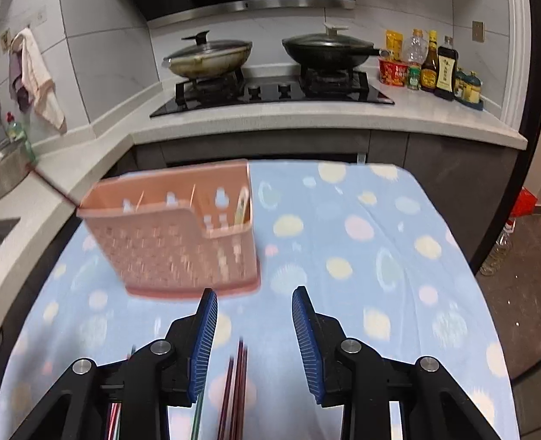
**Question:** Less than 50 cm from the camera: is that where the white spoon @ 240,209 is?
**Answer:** yep

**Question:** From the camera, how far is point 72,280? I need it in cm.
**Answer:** 32.7

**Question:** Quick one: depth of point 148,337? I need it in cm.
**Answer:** 26.7

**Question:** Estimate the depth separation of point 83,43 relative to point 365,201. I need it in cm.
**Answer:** 10.8

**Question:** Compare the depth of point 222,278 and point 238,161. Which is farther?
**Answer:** point 238,161

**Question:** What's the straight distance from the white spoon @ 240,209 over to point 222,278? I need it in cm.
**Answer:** 8.1

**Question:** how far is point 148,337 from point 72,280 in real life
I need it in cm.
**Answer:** 18.4

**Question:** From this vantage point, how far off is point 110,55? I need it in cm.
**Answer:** 68.9

